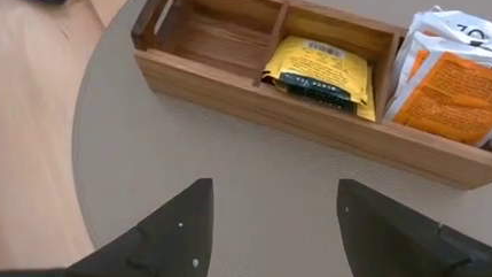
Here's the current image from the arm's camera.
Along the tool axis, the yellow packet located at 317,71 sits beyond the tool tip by 13.4cm.
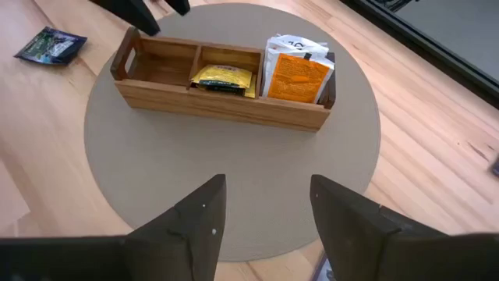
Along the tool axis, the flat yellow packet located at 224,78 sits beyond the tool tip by 19.9cm.
